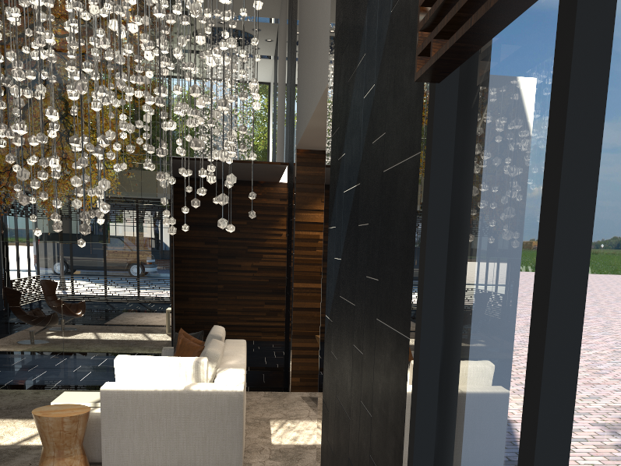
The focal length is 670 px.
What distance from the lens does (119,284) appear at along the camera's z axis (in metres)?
9.03

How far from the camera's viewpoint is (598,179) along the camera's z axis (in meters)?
0.97

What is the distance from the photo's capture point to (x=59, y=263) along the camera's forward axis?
8.96 meters

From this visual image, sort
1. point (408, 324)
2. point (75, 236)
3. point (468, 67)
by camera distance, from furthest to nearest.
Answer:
point (75, 236)
point (408, 324)
point (468, 67)

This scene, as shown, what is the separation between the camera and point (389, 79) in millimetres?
2586

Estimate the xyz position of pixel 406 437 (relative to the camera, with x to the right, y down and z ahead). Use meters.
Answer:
(0.30, 0.63, 2.02)

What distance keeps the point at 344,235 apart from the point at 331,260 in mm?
566

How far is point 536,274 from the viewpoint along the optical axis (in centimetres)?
102

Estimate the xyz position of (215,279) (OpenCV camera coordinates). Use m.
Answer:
(-1.68, 0.83, 12.04)

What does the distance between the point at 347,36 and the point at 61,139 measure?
5.22 meters

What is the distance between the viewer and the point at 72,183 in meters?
3.02

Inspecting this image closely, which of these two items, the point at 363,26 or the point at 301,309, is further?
the point at 301,309

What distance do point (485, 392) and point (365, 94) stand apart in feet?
6.62

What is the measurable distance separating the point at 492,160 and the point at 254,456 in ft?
14.7

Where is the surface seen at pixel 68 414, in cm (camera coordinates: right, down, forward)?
(-169, 126, 461)

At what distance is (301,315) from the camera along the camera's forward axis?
309 inches

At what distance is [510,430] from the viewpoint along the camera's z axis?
1.20 m

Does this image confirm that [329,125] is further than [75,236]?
No

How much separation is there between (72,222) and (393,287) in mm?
6525

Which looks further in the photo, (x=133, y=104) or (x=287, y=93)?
(x=287, y=93)

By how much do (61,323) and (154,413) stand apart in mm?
4675

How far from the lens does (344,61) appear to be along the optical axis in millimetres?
3918

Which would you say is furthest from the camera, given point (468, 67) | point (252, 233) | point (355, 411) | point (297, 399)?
point (252, 233)
